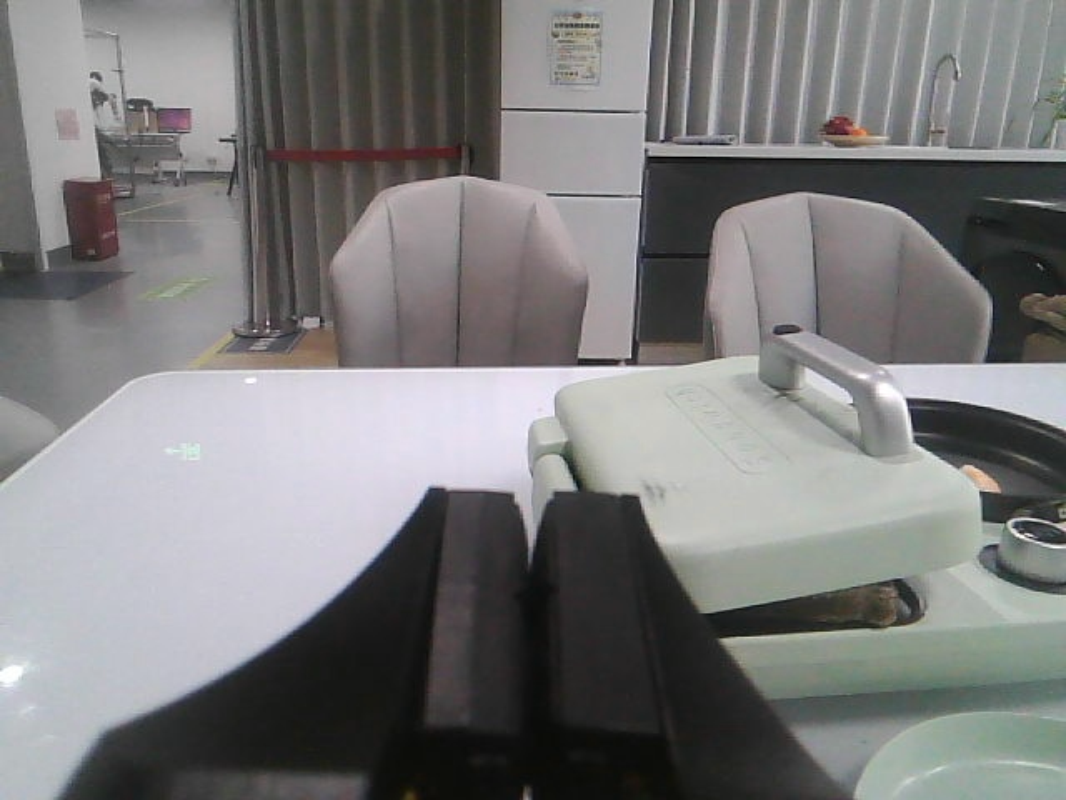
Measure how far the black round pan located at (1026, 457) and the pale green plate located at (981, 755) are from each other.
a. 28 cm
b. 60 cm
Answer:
a.
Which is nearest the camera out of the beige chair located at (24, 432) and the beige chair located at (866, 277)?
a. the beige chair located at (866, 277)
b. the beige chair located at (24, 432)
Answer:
b.
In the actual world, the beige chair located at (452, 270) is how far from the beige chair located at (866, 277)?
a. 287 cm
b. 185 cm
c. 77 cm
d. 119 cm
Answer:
c.
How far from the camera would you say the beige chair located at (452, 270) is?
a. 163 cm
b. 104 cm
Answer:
a.
